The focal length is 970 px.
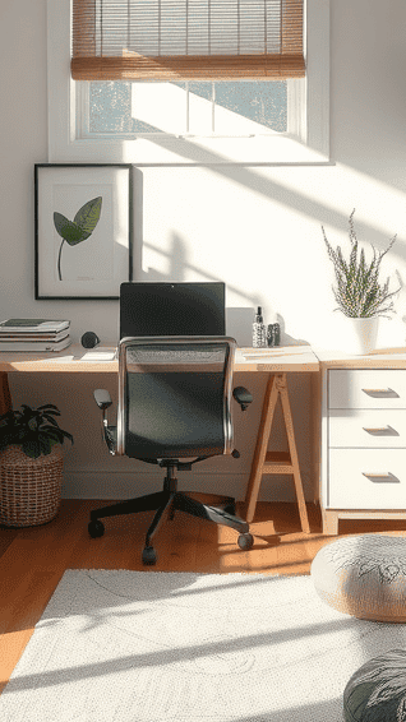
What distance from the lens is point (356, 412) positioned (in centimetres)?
378

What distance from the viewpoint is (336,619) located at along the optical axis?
9.80ft

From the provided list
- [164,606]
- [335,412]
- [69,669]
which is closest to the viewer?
[69,669]

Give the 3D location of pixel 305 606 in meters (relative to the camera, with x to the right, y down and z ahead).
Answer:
(0.32, 0.77, 3.10)

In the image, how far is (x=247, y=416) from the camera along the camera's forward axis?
4318 millimetres

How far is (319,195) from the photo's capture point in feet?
13.8

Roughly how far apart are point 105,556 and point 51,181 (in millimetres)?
1646

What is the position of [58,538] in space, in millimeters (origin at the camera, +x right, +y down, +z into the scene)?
(-569, 695, 3831)

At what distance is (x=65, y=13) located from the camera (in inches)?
163

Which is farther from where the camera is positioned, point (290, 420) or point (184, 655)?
point (290, 420)

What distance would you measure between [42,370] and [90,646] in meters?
1.20

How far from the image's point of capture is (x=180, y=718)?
2.37 m

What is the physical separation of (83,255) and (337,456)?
1.41 m

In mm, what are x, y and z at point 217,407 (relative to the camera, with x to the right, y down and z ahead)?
(52, 166, 3506)

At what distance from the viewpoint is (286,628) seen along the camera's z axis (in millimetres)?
2923

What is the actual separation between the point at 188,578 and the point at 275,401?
2.79 ft

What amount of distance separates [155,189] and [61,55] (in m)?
0.71

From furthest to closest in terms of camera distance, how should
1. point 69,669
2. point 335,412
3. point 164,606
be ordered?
point 335,412 > point 164,606 > point 69,669

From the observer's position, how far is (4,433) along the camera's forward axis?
404 cm

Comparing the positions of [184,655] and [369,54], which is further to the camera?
[369,54]

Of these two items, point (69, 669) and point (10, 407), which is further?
point (10, 407)

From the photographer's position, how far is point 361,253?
4118 mm

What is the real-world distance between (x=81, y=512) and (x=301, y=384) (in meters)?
1.11
